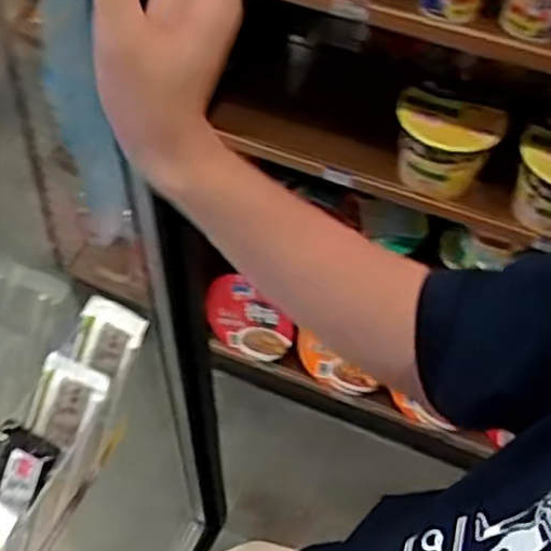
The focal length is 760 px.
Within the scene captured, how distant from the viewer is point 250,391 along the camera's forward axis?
1618 mm

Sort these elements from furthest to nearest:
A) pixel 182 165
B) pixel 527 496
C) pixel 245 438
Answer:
pixel 245 438, pixel 182 165, pixel 527 496

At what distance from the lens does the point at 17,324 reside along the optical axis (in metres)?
0.526

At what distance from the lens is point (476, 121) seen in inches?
39.96

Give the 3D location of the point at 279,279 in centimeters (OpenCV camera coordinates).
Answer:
(0.2, 0.3, 44.7)

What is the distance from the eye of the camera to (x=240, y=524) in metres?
1.498

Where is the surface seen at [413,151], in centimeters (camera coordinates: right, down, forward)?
(18.0, -16.1, 102.8)

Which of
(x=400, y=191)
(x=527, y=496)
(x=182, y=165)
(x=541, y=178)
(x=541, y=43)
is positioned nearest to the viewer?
(x=527, y=496)

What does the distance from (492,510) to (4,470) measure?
0.999ft

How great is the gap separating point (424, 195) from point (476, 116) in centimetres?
12.8

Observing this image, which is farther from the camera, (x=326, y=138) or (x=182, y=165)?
(x=326, y=138)

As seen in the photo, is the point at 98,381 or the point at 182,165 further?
the point at 98,381

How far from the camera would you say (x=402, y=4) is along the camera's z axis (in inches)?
35.65

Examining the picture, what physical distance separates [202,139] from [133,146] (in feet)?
0.123

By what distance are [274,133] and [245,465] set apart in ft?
2.424

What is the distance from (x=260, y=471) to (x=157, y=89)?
1.286 m

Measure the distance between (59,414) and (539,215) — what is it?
740 mm

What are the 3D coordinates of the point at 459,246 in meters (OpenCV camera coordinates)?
(0.284, -0.043, 1.201)

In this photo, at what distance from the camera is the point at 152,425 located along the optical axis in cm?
148.9

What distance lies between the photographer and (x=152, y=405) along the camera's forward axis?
1.491 m

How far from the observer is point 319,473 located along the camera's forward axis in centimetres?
156.7

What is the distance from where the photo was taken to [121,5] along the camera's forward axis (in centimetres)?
34.8

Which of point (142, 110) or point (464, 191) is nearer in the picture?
point (142, 110)
